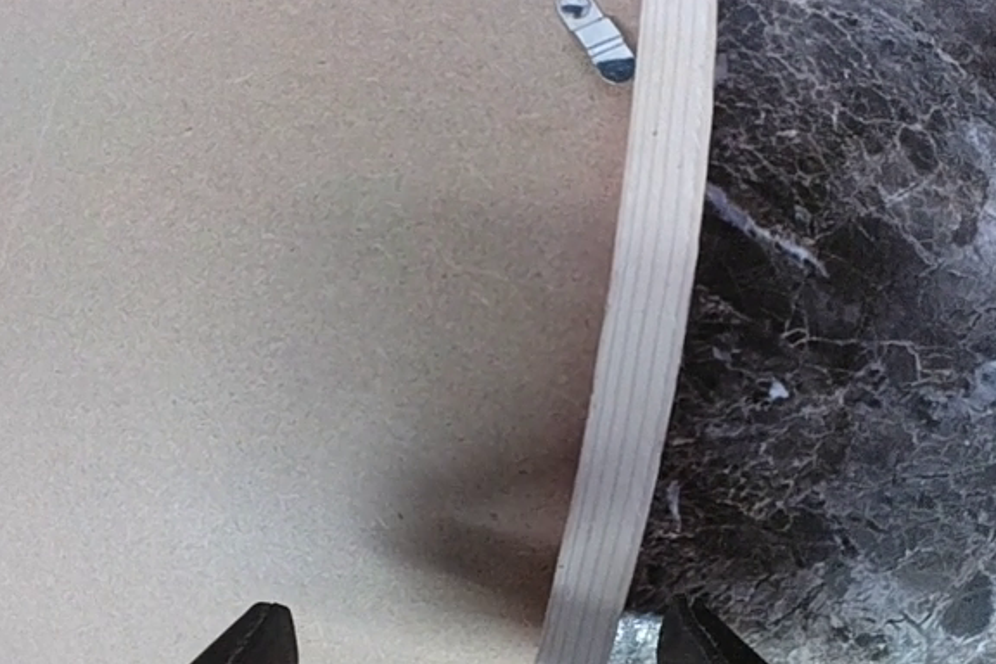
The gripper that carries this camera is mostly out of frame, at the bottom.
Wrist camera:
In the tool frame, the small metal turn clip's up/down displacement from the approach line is 95 mm up.
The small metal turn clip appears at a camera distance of 104 mm.
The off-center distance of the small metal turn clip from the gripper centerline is 24 mm right.
